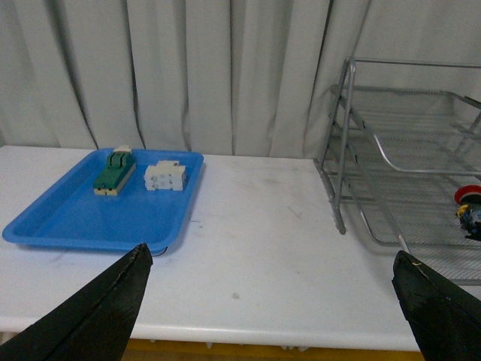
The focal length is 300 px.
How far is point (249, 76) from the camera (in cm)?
62.5
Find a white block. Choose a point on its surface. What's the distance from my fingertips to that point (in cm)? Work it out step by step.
Where the fingertips would meet: at (266, 248), depth ≈ 10.2 cm
White block: at (166, 175), depth ≈ 59.0 cm
Ahead = object depth - fingertip depth = 59.0 - 10.2 = 48.8 cm
Right of the fingertips ≈ -15.4 cm
Down from the fingertips ≈ -4.0 cm
Distance = √(ahead² + right² + down²) = √(48.8² + (-15.4)² + (-4.0)²) = 51.3 cm
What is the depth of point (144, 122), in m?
0.694
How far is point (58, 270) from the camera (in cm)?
42.3
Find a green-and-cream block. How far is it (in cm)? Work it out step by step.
Location: (115, 169)
Edges: (105, 167), (127, 179)
Size in the image = √((127 - 105)² + (179 - 167)²) = 25 px
Physical size ≈ 5.5 cm
Distance from the camera = focal length · physical size / size in the image = 300 · 5.5 / 25 = 66.0 cm
